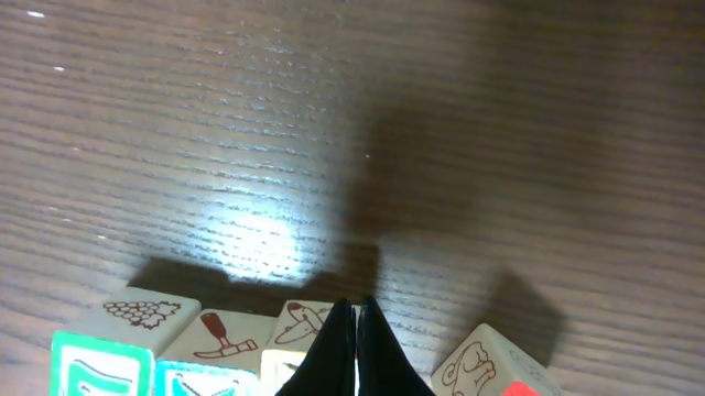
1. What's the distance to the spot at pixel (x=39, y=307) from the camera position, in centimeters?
roughly 13.4 centimetres
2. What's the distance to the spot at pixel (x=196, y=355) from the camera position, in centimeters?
roughly 10.4 centimetres
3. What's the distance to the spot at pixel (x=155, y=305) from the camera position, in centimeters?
roughly 12.1 centimetres
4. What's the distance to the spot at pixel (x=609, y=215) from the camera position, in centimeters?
roughly 11.5 centimetres
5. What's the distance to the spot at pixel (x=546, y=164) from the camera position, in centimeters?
roughly 11.4 centimetres
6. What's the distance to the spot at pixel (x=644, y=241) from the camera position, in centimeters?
roughly 11.6 centimetres
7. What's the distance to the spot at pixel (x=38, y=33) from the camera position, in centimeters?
roughly 11.7 centimetres
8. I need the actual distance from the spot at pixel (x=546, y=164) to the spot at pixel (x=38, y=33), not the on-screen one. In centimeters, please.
roughly 17.2 centimetres
